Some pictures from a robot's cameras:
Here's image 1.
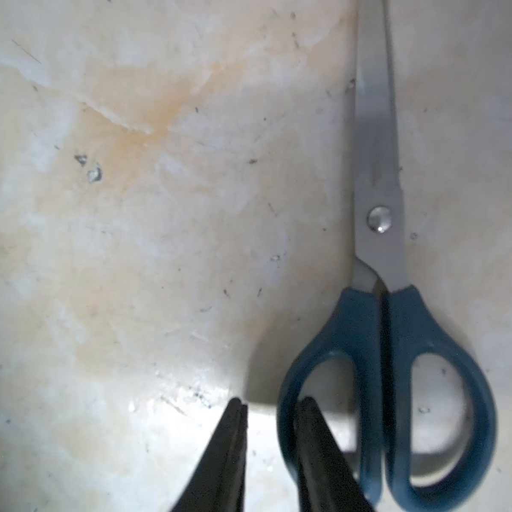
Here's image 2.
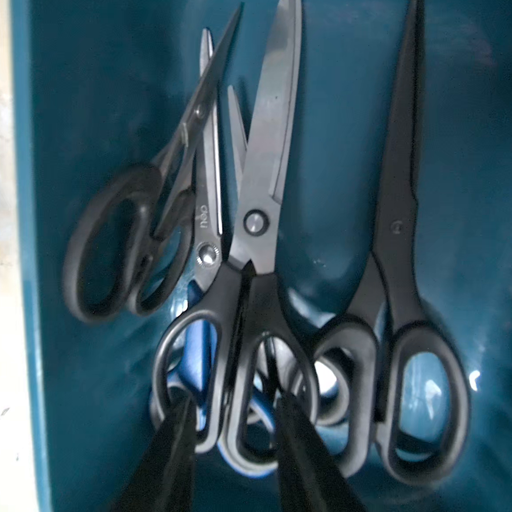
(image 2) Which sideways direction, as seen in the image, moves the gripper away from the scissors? Right
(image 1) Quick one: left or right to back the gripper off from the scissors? Left
